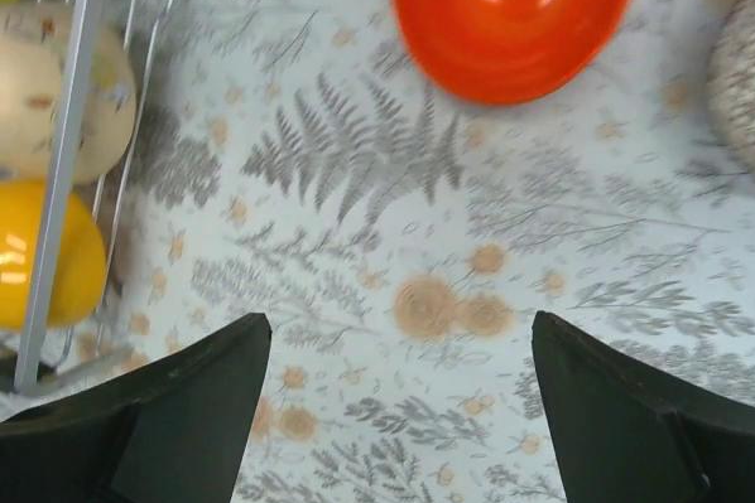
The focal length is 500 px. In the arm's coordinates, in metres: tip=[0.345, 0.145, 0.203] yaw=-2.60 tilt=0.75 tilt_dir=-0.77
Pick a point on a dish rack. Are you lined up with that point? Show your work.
Dish rack: pixel (38, 377)
Where the gripper would land, going straight down: (468, 246)
Gap right in the picture: about -0.285 m
Gap up in the picture: about -0.090 m
Picture right, in the arm's axes = (cos(yaw), sin(yaw)) = (cos(-2.60), sin(-2.60)) = (-0.857, -0.516)
Picture up, in the arm's axes = (-sin(yaw), cos(yaw)) = (0.516, -0.857)
Move = gap right * picture right + gap up * picture up = -0.285 * (-0.857, -0.516) + (-0.090) * (0.516, -0.857) = (0.198, 0.224) m
Target = tip + move = (0.345, 0.145) + (0.198, 0.224) = (0.543, 0.369) m
Length of the move = sqrt(0.198^2 + 0.224^2) = 0.299 m
Lined up (within 0.02 m)? 0.299 >= 0.02, so no
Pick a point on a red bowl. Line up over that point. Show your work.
Red bowl: pixel (503, 27)
Where the gripper would land, going straight down: (468, 246)
Gap right in the picture: about 0.020 m
Gap up in the picture: about 0.132 m
Picture right, in the arm's axes = (cos(yaw), sin(yaw)) = (cos(-2.60), sin(-2.60)) = (-0.857, -0.516)
Picture up, in the arm's axes = (-sin(yaw), cos(yaw)) = (0.516, -0.857)
Move = gap right * picture right + gap up * picture up = 0.020 * (-0.857, -0.516) + 0.132 * (0.516, -0.857) = (0.051, -0.123) m
Target = tip + move = (0.345, 0.145) + (0.051, -0.123) = (0.396, 0.022) m
Length of the move = sqrt(0.051^2 + (-0.123)^2) = 0.133 m
Lined up before the move (within 0.02 m)? 0.133 >= 0.02, so no
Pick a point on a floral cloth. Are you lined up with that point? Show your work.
Floral cloth: pixel (399, 222)
Where the gripper would land, going straight down: (468, 246)
Gap right in the picture: about -0.047 m
Gap up in the picture: about 0.015 m
Picture right, in the arm's axes = (cos(yaw), sin(yaw)) = (cos(-2.60), sin(-2.60)) = (-0.857, -0.516)
Picture up, in the arm's axes = (-sin(yaw), cos(yaw)) = (0.516, -0.857)
Move = gap right * picture right + gap up * picture up = -0.047 * (-0.857, -0.516) + 0.015 * (0.516, -0.857) = (0.048, 0.011) m
Target = tip + move = (0.345, 0.145) + (0.048, 0.011) = (0.393, 0.156) m
Length of the move = sqrt(0.048^2 + 0.011^2) = 0.049 m
Lined up (within 0.02 m)? 0.049 >= 0.02, so no
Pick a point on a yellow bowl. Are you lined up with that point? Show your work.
Yellow bowl: pixel (82, 254)
Where the gripper would land, going straight down: (468, 246)
Gap right in the picture: about -0.245 m
Gap up in the picture: about -0.003 m
Picture right, in the arm's axes = (cos(yaw), sin(yaw)) = (cos(-2.60), sin(-2.60)) = (-0.857, -0.516)
Picture up, in the arm's axes = (-sin(yaw), cos(yaw)) = (0.516, -0.857)
Move = gap right * picture right + gap up * picture up = -0.245 * (-0.857, -0.516) + (-0.003) * (0.516, -0.857) = (0.208, 0.129) m
Target = tip + move = (0.345, 0.145) + (0.208, 0.129) = (0.553, 0.274) m
Length of the move = sqrt(0.208^2 + 0.129^2) = 0.245 m
Lined up (within 0.02 m)? 0.245 >= 0.02, so no
